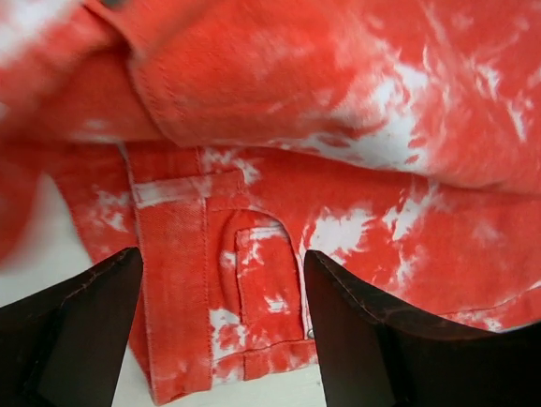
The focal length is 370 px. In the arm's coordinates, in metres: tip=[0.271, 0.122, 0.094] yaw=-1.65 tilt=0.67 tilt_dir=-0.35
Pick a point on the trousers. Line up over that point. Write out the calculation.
Trousers: pixel (260, 176)
Spot straight below the gripper: (201, 216)
Error right in the image: about 0.036 m
Error up in the image: about 0.023 m
Image right, in the arm's axes = (cos(yaw), sin(yaw)) = (cos(-1.65), sin(-1.65)) = (-0.079, -0.997)
Image up, in the arm's axes = (-sin(yaw), cos(yaw)) = (0.997, -0.079)
Move = error right * image right + error up * image up = 0.036 * (-0.079, -0.997) + 0.023 * (0.997, -0.079) = (0.020, -0.038) m
Goal = tip + move = (0.271, 0.122) + (0.020, -0.038) = (0.291, 0.084) m
Distance to move = sqrt(0.020^2 + (-0.038)^2) = 0.043 m
Lined up before moving (within 0.02 m)? 0.043 >= 0.02, so no
